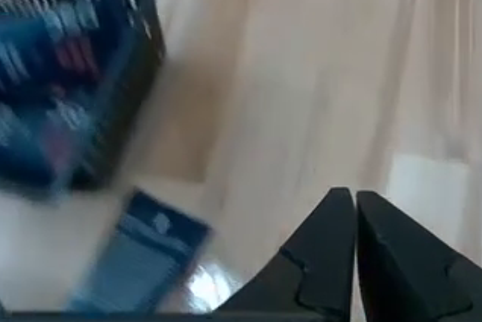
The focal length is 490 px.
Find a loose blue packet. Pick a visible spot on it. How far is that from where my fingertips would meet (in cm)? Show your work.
Where the fingertips would meet: at (351, 221), depth: about 11.0 cm
Loose blue packet: at (141, 251), depth: about 22.3 cm
Ahead = object depth - fingertip depth = 22.3 - 11.0 = 11.3 cm
Right of the fingertips: about -8.5 cm
Down from the fingertips: about 3.4 cm
Total distance = sqrt(ahead^2 + right^2 + down^2) = sqrt(11.3^2 + (-8.5)^2 + 3.4^2) = 14.5 cm
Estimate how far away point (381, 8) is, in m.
0.261
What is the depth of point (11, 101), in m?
0.243
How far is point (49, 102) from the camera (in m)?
0.249
